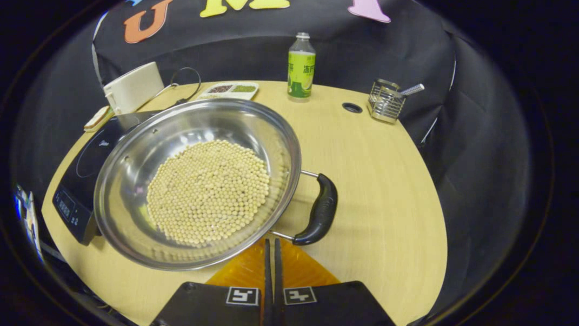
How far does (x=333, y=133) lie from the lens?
1.083ft

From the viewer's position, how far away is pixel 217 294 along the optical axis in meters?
0.052

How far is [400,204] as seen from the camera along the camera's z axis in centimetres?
21.8

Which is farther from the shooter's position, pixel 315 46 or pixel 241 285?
pixel 315 46

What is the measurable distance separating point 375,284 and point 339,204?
0.131 m

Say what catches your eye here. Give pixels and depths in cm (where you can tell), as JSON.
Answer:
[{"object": "black glass induction cooktop", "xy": [84, 164]}, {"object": "pale wooden desk", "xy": [387, 191], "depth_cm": 23.5}]

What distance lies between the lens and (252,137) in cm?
23.3

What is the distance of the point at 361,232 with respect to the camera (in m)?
0.187

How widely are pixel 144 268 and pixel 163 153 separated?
200 millimetres

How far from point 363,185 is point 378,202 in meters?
0.037

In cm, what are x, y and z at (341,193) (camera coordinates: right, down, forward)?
(7.2, 4.6, 22.9)

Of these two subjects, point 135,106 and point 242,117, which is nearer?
point 242,117

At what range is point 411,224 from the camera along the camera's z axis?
0.193 m

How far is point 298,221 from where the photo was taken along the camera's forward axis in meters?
0.197

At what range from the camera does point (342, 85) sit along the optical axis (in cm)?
62.1

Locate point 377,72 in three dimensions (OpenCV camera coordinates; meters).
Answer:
(0.366, -0.414, 0.544)

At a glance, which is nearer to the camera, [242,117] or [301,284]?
[301,284]

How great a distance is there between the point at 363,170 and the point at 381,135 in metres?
0.143
